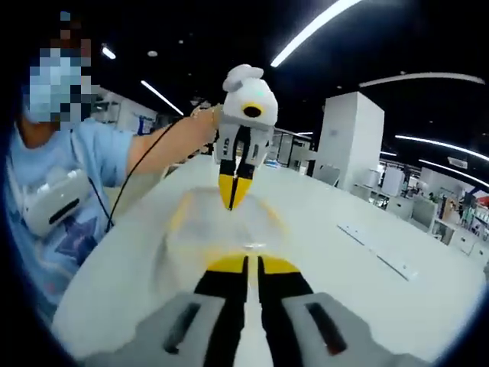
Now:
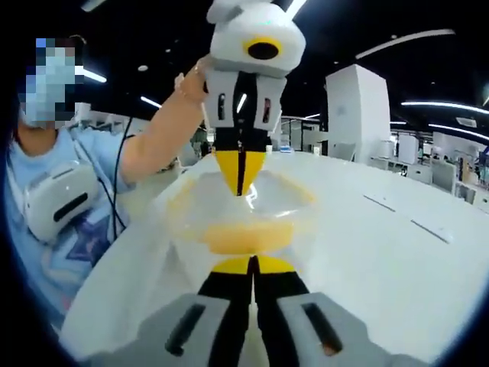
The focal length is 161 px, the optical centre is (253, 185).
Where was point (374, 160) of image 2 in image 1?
[358, 188]
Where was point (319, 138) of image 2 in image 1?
[307, 156]
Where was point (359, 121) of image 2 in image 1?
[350, 147]
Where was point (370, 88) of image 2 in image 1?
[367, 117]
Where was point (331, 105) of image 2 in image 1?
[325, 126]
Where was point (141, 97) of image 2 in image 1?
[144, 82]
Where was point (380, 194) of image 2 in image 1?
[354, 226]
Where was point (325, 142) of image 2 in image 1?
[313, 162]
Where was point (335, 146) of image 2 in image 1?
[322, 168]
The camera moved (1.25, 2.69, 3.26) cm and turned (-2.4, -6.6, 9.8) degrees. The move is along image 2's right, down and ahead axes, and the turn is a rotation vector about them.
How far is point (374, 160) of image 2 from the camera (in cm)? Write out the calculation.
Same point in image 1: (358, 188)
Lens distortion: too large to triangulate
Estimated depth ≈ 240.1 cm
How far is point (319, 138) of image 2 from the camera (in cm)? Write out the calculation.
Same point in image 1: (307, 156)
Lens distortion: too large to triangulate
Estimated depth ≈ 375.4 cm
